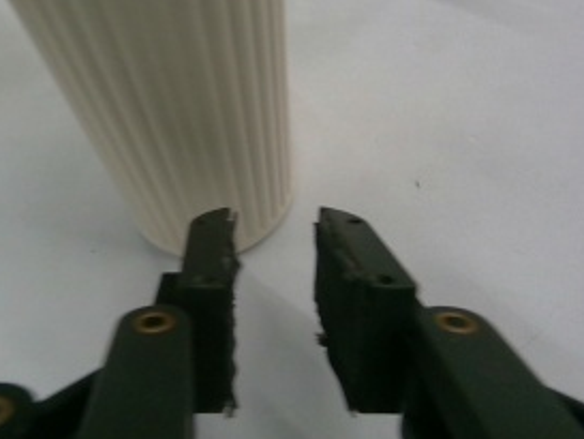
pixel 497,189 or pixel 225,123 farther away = pixel 497,189
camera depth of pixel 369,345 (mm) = 75
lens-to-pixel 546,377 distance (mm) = 126
